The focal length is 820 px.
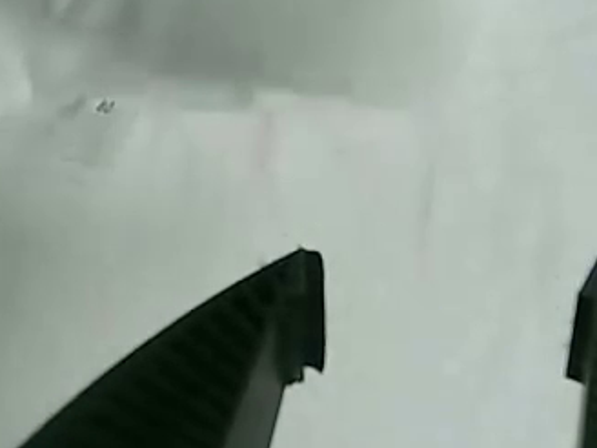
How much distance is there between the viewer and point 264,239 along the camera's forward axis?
196 mm

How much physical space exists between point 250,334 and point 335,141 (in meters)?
0.082

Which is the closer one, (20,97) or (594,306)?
(594,306)

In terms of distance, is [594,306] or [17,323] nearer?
[594,306]

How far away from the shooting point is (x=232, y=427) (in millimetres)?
100

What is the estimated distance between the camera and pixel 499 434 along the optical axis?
20.6cm

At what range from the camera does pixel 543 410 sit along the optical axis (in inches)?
8.04

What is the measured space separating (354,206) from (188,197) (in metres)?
0.039

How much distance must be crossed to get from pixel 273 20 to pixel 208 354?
0.096 m

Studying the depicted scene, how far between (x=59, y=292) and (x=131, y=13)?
0.068 metres

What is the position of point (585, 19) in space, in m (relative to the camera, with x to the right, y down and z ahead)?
(0.065, -0.047, 0.180)

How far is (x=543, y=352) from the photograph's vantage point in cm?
20.0

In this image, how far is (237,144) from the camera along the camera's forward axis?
0.625 ft

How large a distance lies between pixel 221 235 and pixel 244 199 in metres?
0.010

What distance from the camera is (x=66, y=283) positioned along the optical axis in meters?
0.200

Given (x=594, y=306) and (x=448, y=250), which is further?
(x=448, y=250)

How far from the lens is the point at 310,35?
0.603 ft

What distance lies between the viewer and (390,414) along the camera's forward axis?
0.674 feet

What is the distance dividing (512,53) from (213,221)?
0.080 metres

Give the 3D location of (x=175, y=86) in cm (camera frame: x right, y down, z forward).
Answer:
(-2.8, -3.1, 18.8)

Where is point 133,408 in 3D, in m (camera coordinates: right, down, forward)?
(-0.019, 0.022, 0.101)
